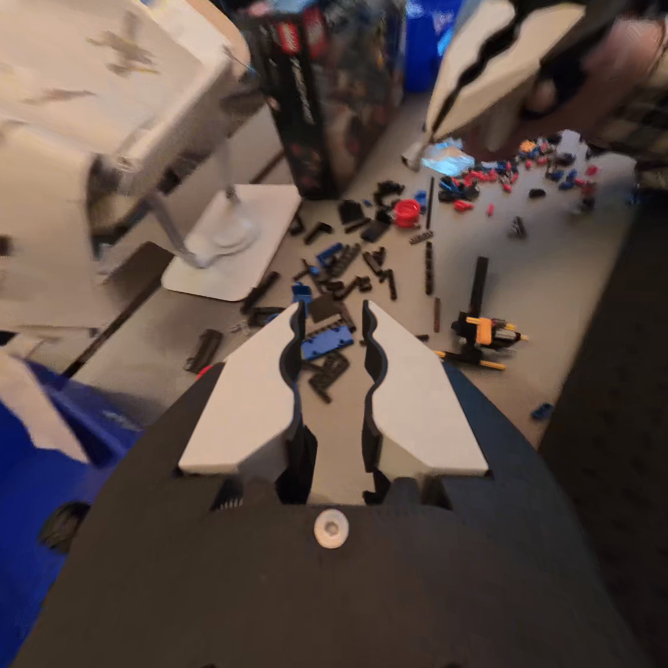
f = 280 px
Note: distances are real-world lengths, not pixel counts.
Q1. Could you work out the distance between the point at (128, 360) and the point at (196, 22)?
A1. I'd say 0.401 m.

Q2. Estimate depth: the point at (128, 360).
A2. I'd say 0.375 m.

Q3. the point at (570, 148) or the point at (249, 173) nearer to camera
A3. the point at (570, 148)

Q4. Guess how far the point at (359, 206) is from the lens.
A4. 0.401 m or so.

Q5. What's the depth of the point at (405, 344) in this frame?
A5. Roughly 0.102 m.

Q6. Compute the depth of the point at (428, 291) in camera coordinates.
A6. It's 0.311 m away.

